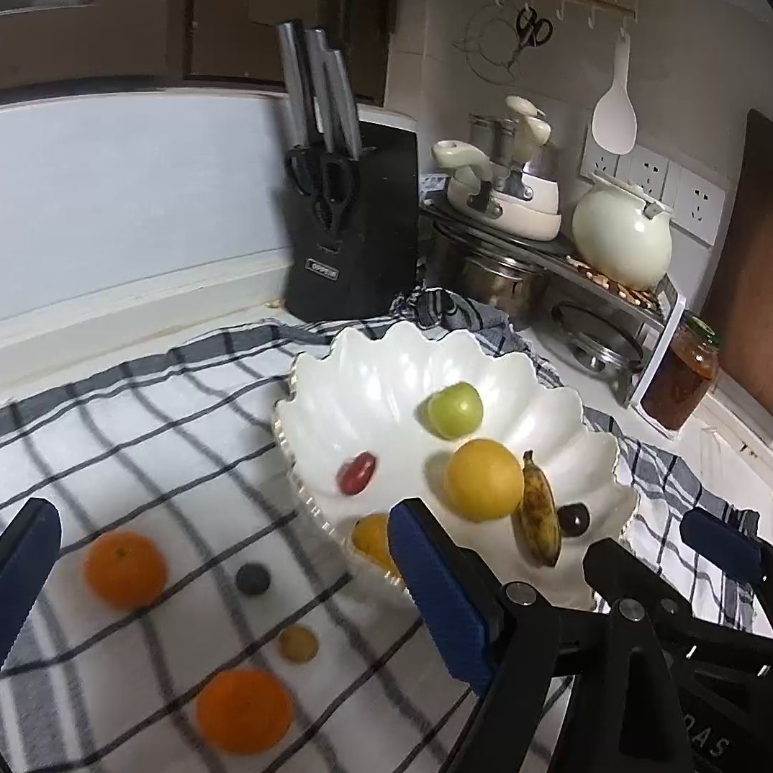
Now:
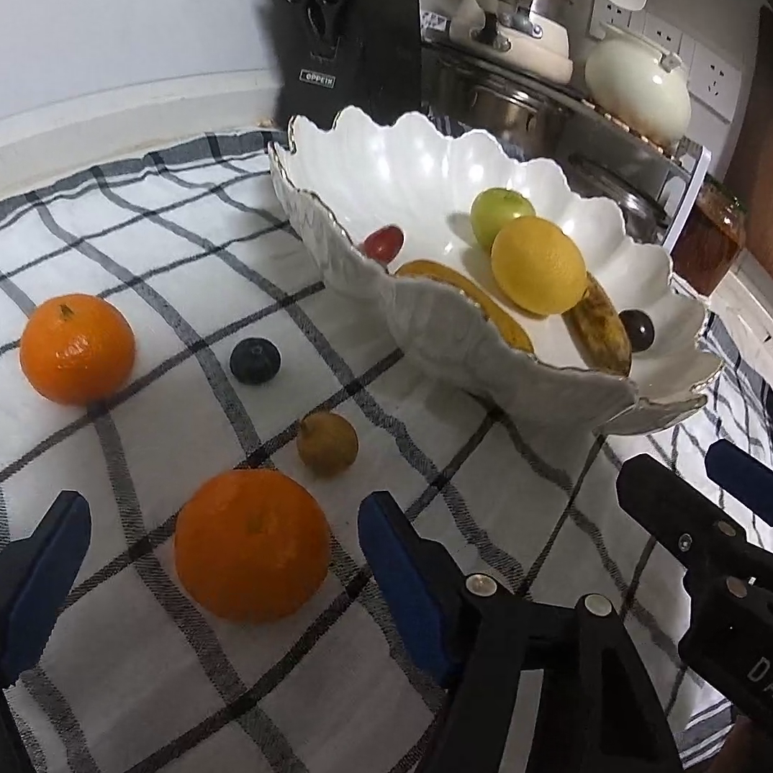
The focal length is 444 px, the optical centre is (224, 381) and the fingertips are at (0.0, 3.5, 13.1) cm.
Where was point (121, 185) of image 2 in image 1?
[148, 384]
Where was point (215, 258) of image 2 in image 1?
[227, 477]
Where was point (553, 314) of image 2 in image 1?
[493, 520]
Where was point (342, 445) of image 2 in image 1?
[307, 647]
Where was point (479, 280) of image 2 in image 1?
[435, 492]
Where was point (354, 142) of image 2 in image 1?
[348, 366]
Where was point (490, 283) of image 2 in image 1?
[443, 495]
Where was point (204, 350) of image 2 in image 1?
[217, 566]
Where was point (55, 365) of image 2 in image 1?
[111, 584]
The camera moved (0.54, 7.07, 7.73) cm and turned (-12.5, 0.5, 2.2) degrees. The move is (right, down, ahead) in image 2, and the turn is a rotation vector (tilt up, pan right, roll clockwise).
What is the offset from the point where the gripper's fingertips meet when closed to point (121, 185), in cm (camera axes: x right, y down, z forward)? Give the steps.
In image 1: (148, 384)
Lens distortion: too large to triangulate
Depth by eye ~ 30.7 cm
Right of the camera ~ -7.8 cm
Down from the camera ~ -14.9 cm
From the fingertips = (right, down, depth) - fingertips = (-7.8, -14.9, 30.7) - (0.0, 3.5, 13.1) = (-7.8, -18.4, 17.6) cm
Between the fingers? no
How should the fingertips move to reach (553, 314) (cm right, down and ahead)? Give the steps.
In image 1: (493, 520)
Lens distortion: too large to triangulate
Depth by eye ~ 20.2 cm
Right of the camera ~ 19.0 cm
Down from the camera ~ -3.9 cm
From the fingertips = (right, down, depth) - fingertips = (19.0, -3.9, 20.2) - (0.0, 3.5, 13.1) = (19.0, -7.4, 7.1) cm
Between the fingers? no
